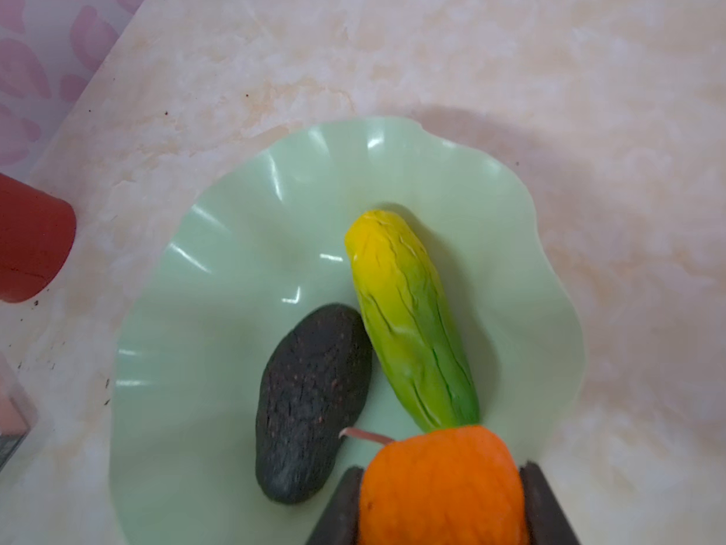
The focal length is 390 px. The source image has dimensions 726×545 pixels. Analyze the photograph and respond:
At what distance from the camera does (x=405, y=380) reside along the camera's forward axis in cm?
17.6

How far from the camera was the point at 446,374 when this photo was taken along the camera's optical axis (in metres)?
0.17

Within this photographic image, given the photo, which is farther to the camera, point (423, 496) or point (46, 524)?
point (46, 524)

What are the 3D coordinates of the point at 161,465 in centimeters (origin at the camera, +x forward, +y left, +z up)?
(21.5, 9.4, -8.8)

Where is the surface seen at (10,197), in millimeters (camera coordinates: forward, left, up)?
(357, 262, 55)

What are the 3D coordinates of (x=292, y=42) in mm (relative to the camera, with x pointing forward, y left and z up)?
(355, 57, 187)

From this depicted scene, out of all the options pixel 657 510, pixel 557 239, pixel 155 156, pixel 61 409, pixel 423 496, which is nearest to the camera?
pixel 423 496

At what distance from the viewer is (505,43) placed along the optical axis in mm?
263

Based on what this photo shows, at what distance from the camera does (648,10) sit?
224 mm

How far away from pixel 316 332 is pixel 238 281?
77mm

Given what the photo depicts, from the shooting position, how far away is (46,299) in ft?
1.23

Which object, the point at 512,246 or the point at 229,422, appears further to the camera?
the point at 229,422

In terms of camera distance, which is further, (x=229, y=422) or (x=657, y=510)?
(x=229, y=422)

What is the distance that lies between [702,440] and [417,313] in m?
0.14

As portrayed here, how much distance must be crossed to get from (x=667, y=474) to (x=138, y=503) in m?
0.24

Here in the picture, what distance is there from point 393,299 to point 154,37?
0.41m

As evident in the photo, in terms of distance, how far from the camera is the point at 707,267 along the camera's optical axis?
6.74 inches

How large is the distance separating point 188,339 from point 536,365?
0.618 feet

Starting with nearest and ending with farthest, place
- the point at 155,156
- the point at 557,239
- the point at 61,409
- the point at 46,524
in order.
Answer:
the point at 557,239, the point at 46,524, the point at 61,409, the point at 155,156

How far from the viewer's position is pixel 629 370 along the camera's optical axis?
0.17 m

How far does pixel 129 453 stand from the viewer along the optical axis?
216 mm

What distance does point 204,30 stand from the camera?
1.356 ft

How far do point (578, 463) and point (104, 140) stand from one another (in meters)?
0.46
